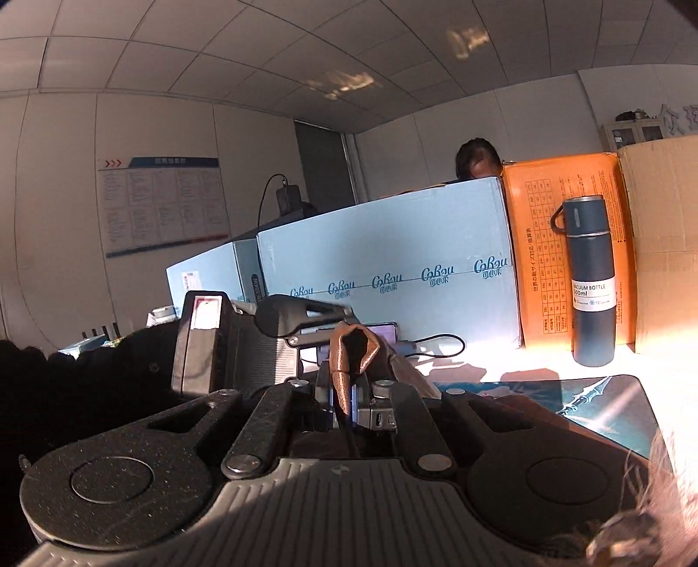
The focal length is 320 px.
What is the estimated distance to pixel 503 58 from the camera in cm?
238.5

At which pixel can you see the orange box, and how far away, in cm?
(541, 244), 39.6 cm

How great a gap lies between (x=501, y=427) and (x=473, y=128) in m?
4.234

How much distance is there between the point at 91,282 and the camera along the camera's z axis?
5.671 ft

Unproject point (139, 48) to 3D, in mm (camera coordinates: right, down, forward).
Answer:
(-1335, -1629, 1412)

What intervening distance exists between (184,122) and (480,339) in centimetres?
285.9

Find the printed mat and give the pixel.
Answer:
[611,405]

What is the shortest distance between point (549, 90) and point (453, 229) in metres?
3.990

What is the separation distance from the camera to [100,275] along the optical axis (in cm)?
178.2

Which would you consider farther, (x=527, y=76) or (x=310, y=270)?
(x=527, y=76)

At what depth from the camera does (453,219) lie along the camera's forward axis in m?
0.474

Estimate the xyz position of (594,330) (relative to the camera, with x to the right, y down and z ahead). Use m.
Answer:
(0.330, 0.052, 0.322)

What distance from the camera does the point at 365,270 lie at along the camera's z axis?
1.814ft

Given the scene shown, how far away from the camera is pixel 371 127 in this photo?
4101 mm

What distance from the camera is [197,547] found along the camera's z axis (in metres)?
0.033

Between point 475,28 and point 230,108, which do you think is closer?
point 475,28

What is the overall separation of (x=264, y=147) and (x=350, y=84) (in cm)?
110.7

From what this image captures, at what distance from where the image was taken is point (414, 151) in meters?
3.893

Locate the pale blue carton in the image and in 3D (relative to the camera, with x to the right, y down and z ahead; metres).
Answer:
(392, 244), at (0.089, -0.076, 0.524)

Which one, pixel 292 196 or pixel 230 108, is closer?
pixel 292 196

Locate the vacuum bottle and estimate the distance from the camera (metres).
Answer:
[588, 279], 0.319 metres
